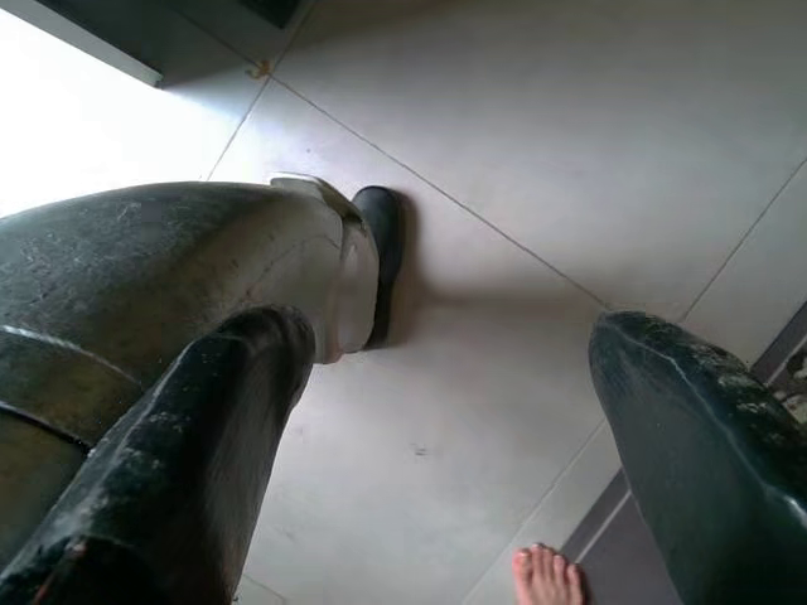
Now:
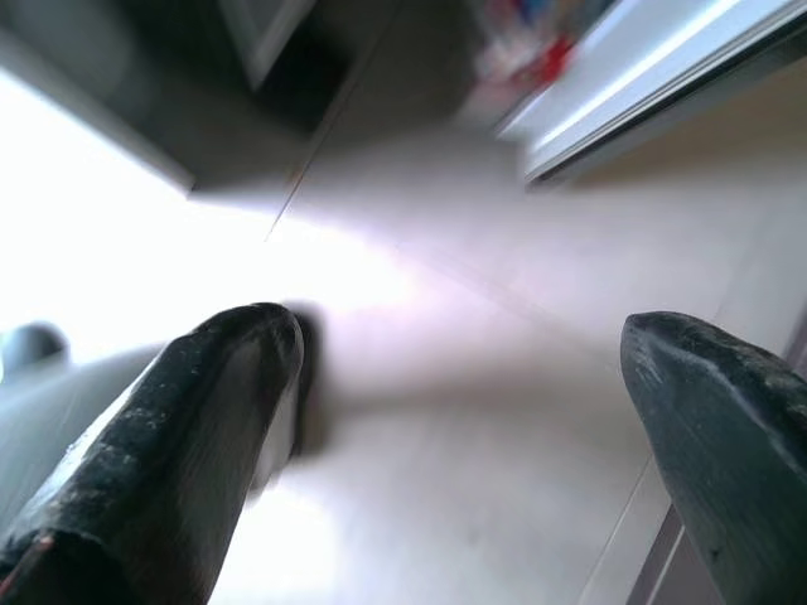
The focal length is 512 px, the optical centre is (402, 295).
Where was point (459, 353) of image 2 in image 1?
[425, 268]
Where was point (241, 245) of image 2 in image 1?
[209, 142]
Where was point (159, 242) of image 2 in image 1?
[130, 135]
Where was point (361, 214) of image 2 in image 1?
[332, 115]
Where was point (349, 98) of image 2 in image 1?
out of view
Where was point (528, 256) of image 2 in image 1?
[510, 170]
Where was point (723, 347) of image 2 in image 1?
on the gripper
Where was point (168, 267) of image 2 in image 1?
[138, 161]
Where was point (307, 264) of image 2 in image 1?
[272, 165]
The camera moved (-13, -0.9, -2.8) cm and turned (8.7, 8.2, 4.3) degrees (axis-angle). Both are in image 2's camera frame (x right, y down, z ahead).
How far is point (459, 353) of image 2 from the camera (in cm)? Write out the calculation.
Same point in image 1: (425, 268)
Lens distortion: small
Without the rotation = (425, 268) rotated by (-8.7, -8.2, -4.3) degrees = (352, 347)
Parallax in x = 352 − 459 = -107 px
Pixels from centre = 352 − 402 = -50 px
Depth = (focal length × move right − pixels from centre × move ahead) ÷ parallax = (512 × (-13) − (-50) × (-2.8)) ÷ (-107) = (-6656 − 140) ÷ (-107) = -6796 ÷ (-107) = 63.5 cm
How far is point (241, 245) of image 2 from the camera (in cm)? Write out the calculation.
Same point in image 1: (209, 142)
Lens distortion: small
Without the rotation = (209, 142) rotated by (-8.7, -8.2, -4.3) degrees = (119, 234)
Parallax in x = 119 − 241 = -122 px
Pixels from centre = 119 − 402 = -283 px
Depth = (focal length × move right − pixels from centre × move ahead) ÷ parallax = (512 × (-13) − (-283) × (-2.8)) ÷ (-122) = (-6656 − 792.4) ÷ (-122) = -7448.4 ÷ (-122) = 61.1 cm
